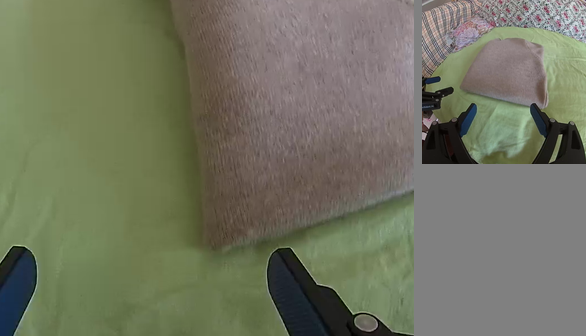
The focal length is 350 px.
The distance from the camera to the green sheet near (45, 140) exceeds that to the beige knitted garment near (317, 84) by 1.1 inches.
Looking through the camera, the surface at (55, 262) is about 6.5 inches away.
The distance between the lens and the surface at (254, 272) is 6.6 inches.
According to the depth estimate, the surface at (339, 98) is 7.1 inches from the camera.
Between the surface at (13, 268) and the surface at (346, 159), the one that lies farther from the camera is the surface at (346, 159).
